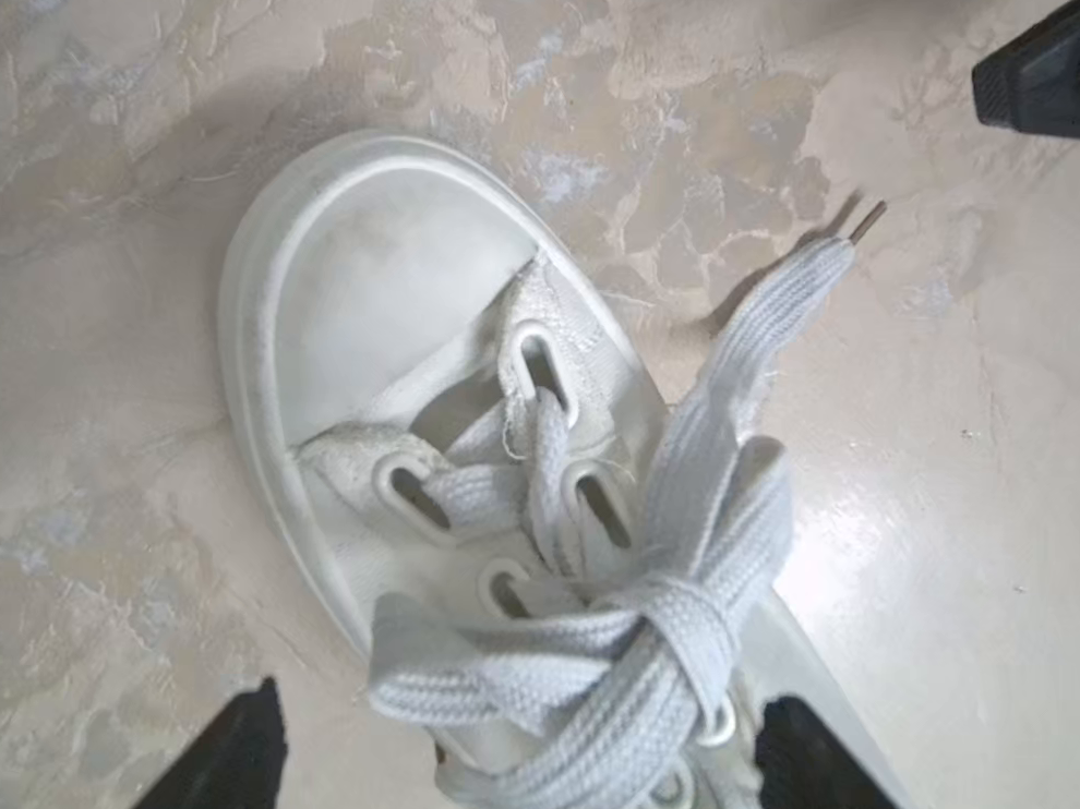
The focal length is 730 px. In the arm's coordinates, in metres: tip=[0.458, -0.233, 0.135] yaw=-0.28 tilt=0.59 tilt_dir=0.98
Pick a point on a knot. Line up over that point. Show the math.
Knot: pixel (666, 599)
Where the gripper would land: (470, 648)
Gap right in the image ≈ 0.035 m
Gap up in the image ≈ 0.008 m
Image right, in the arm's axes = (cos(yaw), sin(yaw)) = (cos(-0.28), sin(-0.28)) = (0.961, -0.276)
Image up, in the arm's axes = (-sin(yaw), cos(yaw)) = (0.276, 0.961)
Move = gap right × image right + gap up × image up = 0.035 × (0.961, -0.276) + 0.008 × (0.276, 0.961) = (0.036, -0.002) m
New position = tip + move = (0.458, -0.233) + (0.036, -0.002) = (0.494, -0.235) m
Length of the move = √(0.036² + (-0.002)²) = 0.036 m
Already lined up (within 0.02 m)? 0.036 ≥ 0.02, so no
